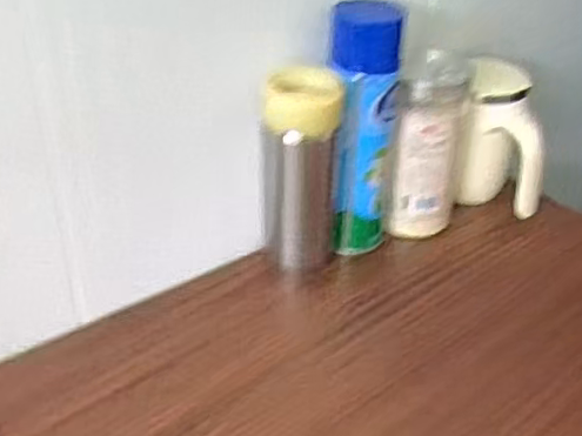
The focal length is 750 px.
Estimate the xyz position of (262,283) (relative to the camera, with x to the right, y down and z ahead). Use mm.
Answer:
(-26, 62, 712)

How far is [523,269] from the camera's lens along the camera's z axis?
711 millimetres

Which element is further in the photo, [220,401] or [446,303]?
[446,303]

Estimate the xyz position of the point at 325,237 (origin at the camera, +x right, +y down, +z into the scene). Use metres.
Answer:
(0.032, 0.019, 0.705)

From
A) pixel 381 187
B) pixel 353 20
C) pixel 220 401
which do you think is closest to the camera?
pixel 220 401

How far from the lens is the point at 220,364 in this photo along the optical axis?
60.8cm

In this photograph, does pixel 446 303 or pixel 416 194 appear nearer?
pixel 446 303

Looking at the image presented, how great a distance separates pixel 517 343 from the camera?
0.63 metres

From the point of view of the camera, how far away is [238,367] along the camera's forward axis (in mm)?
607

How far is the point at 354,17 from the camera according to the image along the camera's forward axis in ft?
2.08

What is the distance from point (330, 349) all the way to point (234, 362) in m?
0.08

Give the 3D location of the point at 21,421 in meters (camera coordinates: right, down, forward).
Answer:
(-0.191, 0.144, 0.544)

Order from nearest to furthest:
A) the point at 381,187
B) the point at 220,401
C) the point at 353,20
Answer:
the point at 220,401, the point at 353,20, the point at 381,187

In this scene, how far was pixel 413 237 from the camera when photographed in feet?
2.55

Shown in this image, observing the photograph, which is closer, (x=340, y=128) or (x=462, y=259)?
(x=340, y=128)

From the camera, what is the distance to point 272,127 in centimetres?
63.7

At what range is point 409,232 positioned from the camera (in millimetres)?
774

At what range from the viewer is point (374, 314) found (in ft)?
2.18

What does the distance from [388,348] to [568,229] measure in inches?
11.03

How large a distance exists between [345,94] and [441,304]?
20.8cm

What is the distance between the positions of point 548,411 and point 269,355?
0.23 m

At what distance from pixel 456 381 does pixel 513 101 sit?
0.31 metres

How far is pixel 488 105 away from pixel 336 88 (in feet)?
0.66
